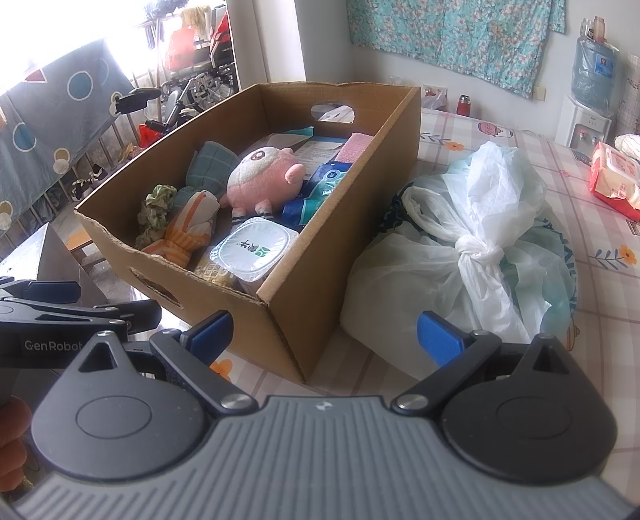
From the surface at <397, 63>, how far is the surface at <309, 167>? approximately 174.7cm
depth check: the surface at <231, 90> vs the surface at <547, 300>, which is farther the surface at <231, 90>
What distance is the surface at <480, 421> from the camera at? approximately 4.9cm
